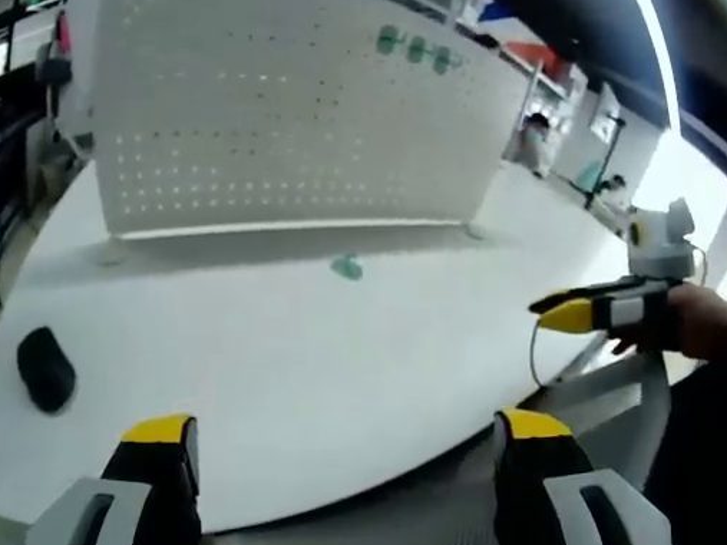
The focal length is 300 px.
**Question:** Of the two, the point at [307, 210] and the upright white perforated plate at [281, 111], which one is farther back?
**Answer:** Probably the point at [307, 210].

**Question:** Along the viewing direction, how far away is the white table at [310, 383], in centimeters?
**Answer:** I'd say 27.7 centimetres.

**Question:** Does the point at [544, 476] appear deeper in the image than the point at [316, 462]? (yes/no)
**Answer:** no

**Question:** Which one is deeper in the image, the point at [455, 319] or the point at [407, 452]?
**Answer:** My answer is the point at [455, 319].

**Question:** So is the point at [545, 288] further from the camera than 100 centimetres, would you say? (yes/no)
**Answer:** no

